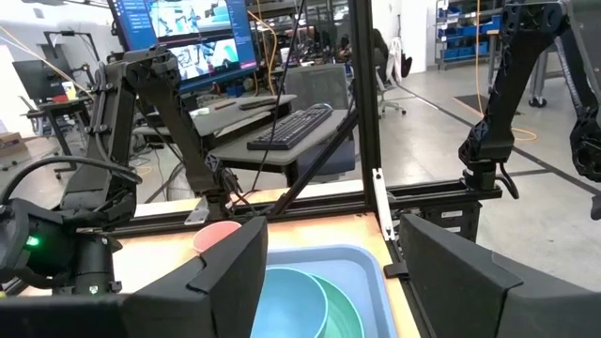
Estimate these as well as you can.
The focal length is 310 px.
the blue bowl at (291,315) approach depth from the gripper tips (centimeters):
22.3
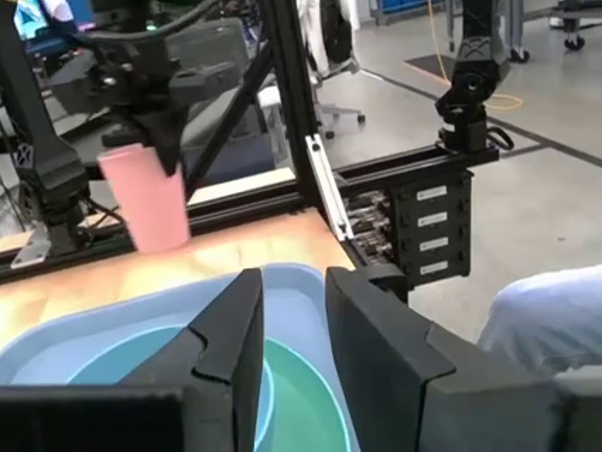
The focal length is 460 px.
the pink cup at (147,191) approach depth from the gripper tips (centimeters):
32.3
